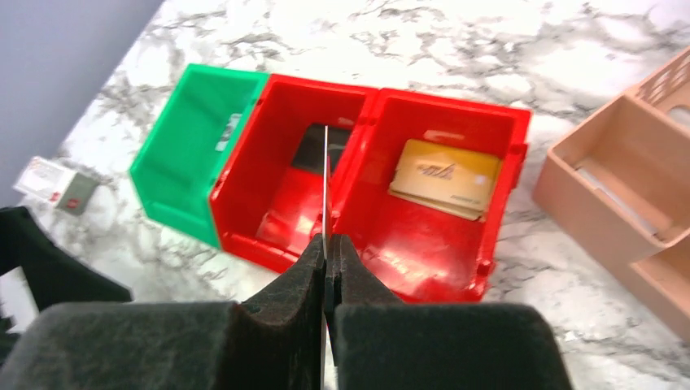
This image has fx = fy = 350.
**Question:** Looking down the gripper's axis, how far ahead of the tips is the gold card at (444, 179)?
**Answer:** Approx. 5.3in.

**Question:** How much lateral travel brings the tool tip in line with the gold card at (444, 179)?
**Answer:** 3.8in to the right.

